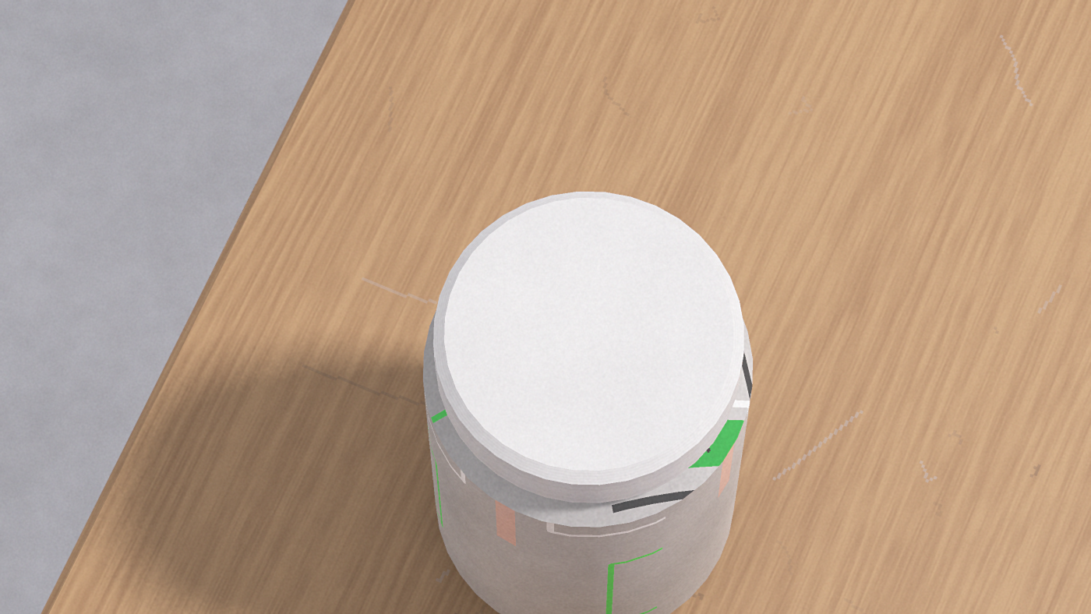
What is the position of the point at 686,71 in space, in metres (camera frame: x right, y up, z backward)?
(0.030, 0.050, -0.815)

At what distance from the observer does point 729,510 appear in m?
0.750

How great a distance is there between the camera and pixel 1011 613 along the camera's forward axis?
2.541 feet

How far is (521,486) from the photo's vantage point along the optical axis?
2.254 feet

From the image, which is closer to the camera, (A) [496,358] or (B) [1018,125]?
(A) [496,358]

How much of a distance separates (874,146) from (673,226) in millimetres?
128

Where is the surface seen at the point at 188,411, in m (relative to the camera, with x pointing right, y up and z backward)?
(-0.073, -0.021, -0.790)

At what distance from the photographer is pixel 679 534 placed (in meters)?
0.716

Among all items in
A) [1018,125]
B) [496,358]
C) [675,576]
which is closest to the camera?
[496,358]

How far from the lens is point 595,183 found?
806 millimetres

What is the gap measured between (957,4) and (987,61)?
1.4 cm

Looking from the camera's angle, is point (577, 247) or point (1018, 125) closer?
point (577, 247)

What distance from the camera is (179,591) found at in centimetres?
77.7

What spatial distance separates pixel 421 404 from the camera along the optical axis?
79.0 cm

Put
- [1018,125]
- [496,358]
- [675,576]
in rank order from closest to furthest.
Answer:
[496,358], [675,576], [1018,125]

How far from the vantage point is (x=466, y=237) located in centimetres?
80.2

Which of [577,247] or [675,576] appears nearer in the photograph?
[577,247]

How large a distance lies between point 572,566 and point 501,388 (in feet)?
0.169

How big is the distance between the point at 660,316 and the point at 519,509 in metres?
0.044

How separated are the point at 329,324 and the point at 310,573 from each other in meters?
0.053

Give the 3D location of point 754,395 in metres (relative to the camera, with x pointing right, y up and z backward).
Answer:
(0.043, -0.018, -0.790)

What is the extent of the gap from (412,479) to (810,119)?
11.5 cm

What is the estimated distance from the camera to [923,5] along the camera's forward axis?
820mm
